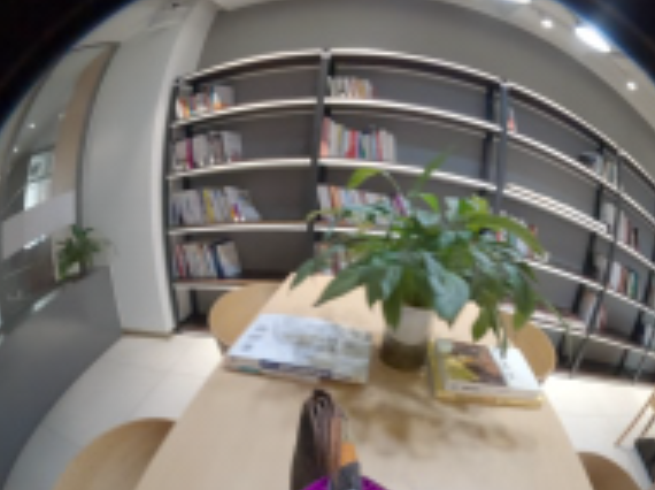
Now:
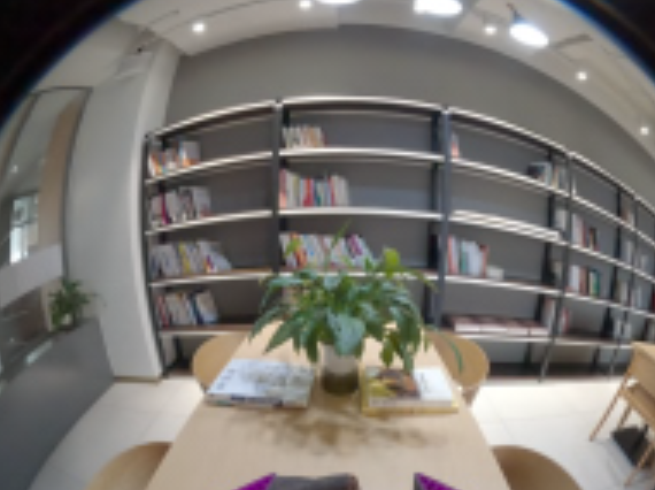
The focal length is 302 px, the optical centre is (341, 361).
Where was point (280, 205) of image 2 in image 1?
[321, 153]
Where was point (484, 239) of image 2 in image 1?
[533, 219]
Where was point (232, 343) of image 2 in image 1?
[261, 295]
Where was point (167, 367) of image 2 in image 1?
[180, 321]
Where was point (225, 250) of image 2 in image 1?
[255, 199]
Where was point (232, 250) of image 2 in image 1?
[262, 200]
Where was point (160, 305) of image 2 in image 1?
[177, 254]
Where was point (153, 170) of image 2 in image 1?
[181, 114]
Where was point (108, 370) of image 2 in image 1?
[116, 323]
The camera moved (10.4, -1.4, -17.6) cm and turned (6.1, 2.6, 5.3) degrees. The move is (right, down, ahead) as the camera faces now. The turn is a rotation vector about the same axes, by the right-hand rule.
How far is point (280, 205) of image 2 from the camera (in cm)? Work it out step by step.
Match in image 1: (321, 153)
Lens distortion: too large to triangulate
Estimated depth ≈ 174.2 cm
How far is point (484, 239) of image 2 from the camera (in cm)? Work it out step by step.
Match in image 1: (533, 219)
Lens distortion: too large to triangulate
Estimated depth ≈ 198.6 cm
